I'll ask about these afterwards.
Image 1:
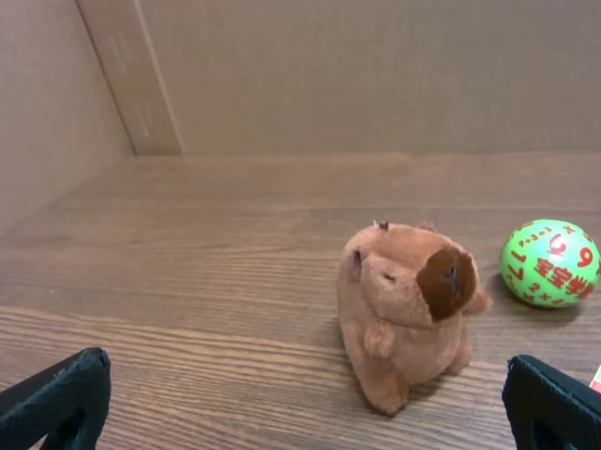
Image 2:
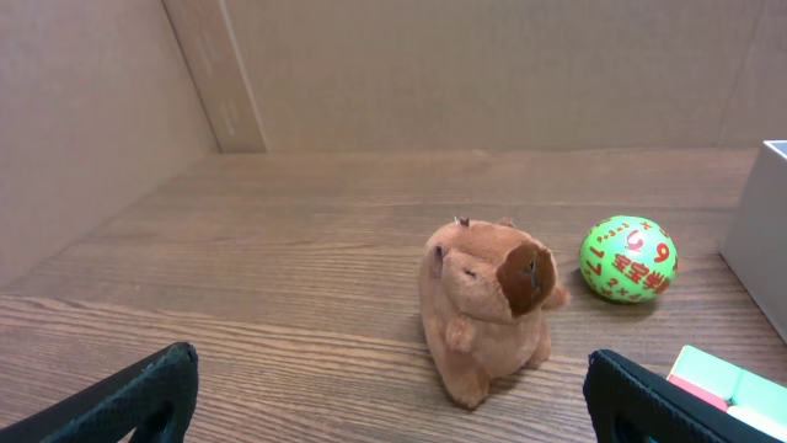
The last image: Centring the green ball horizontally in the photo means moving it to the left.
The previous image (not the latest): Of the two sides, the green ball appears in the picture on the right.
